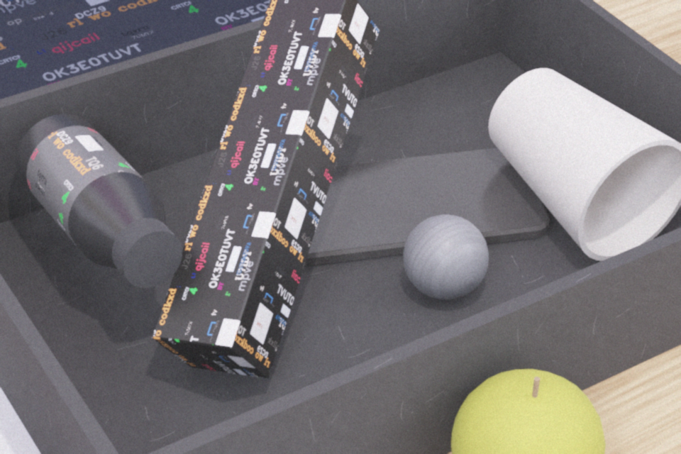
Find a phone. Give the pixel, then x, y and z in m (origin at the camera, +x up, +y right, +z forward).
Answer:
(418, 192), at (0.019, 0.042, 0.834)

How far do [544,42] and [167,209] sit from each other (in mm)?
249

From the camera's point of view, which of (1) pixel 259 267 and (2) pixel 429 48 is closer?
(1) pixel 259 267

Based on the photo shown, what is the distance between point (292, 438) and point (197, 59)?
26.8 cm

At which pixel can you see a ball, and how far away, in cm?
(445, 257), 75.2 cm

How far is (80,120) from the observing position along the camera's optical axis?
0.784 m

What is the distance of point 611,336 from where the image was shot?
2.375ft

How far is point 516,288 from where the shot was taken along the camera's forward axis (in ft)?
2.585

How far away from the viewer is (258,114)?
74.5cm

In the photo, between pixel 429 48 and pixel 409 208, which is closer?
pixel 409 208

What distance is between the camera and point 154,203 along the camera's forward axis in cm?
73.0

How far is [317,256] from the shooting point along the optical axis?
794mm

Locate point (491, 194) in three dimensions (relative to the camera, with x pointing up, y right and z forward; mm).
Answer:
(18, 82, 834)

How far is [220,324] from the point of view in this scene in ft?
2.287

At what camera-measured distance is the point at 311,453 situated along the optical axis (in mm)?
649

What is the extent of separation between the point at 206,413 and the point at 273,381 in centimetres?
3.7

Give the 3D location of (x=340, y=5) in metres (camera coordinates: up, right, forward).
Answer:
(0.108, 0.000, 0.754)

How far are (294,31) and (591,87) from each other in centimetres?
20.9

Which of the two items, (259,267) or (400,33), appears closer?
(259,267)
